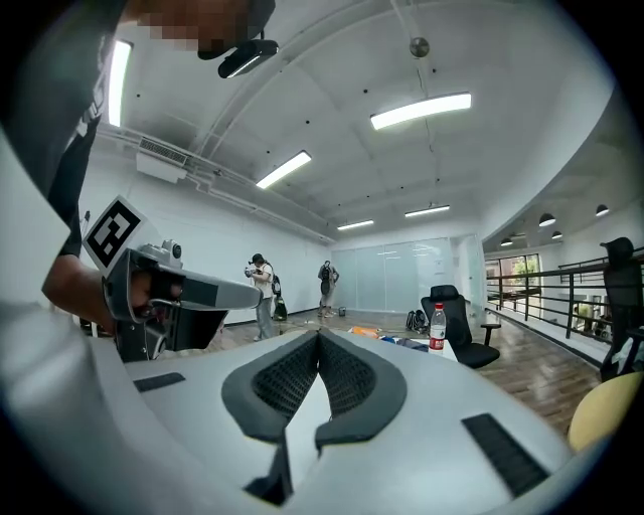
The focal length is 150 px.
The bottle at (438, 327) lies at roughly 0.50 m from the camera.
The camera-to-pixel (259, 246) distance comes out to 4.20 m.
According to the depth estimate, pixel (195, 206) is 2.90 m from the camera.
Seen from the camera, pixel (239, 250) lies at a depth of 3.73 m.
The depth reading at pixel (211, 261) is 3.14 m.
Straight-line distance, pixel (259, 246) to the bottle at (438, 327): 4.34 m.
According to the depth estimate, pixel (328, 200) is 5.15 m from the camera.
